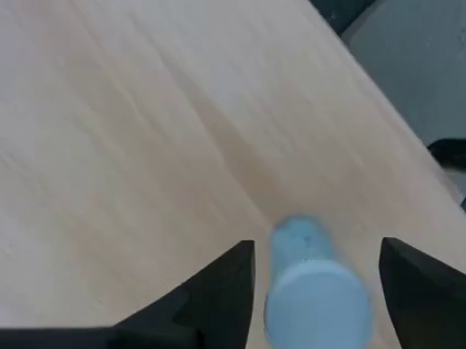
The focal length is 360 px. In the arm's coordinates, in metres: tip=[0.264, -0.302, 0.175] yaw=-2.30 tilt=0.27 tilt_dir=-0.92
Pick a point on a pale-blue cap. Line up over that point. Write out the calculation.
Pale-blue cap: pixel (313, 302)
Where the gripper would land: (319, 255)
Error right in the picture ≈ -0.006 m
Error up in the picture ≈ -0.003 m
Picture right, in the arm's axes = (cos(yaw), sin(yaw)) = (cos(-2.30), sin(-2.30)) = (-0.666, -0.746)
Picture up, in the arm's axes = (-sin(yaw), cos(yaw)) = (0.746, -0.666)
Move = error right × picture right + error up × picture up = -0.006 × (-0.666, -0.746) + (-0.003) × (0.746, -0.666) = (0.002, 0.006) m
New position = tip + move = (0.264, -0.302) + (0.002, 0.006) = (0.266, -0.296) m
Distance to move = √(0.002² + 0.006²) = 0.006 m
Lined up already (within 0.02 m)? 0.006 < 0.02, so yes
